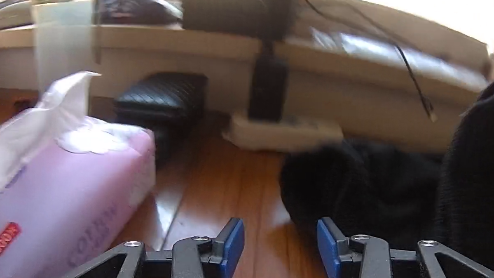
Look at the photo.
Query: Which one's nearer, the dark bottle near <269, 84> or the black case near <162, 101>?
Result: The black case
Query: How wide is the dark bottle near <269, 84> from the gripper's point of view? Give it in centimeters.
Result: Roughly 4.0 centimeters
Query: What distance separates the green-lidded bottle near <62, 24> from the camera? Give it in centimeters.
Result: Roughly 25.3 centimeters
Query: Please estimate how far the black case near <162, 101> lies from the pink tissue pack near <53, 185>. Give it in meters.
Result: Roughly 0.167 meters
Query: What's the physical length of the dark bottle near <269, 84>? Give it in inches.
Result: Roughly 3.1 inches
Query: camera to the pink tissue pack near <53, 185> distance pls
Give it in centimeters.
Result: Roughly 13.2 centimeters
